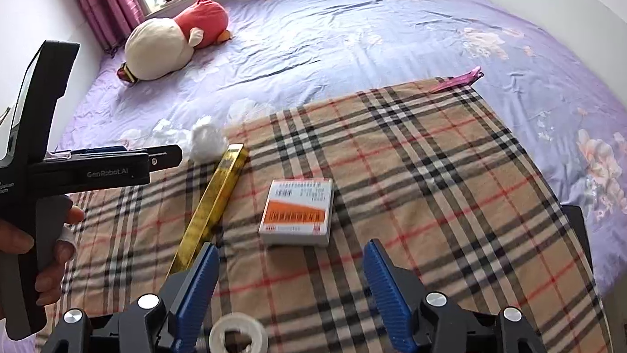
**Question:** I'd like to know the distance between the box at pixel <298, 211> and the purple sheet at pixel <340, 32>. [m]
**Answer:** 0.934

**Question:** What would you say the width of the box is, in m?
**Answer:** 0.051

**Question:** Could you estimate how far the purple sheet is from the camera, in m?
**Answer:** 0.936

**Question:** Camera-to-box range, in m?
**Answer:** 0.206

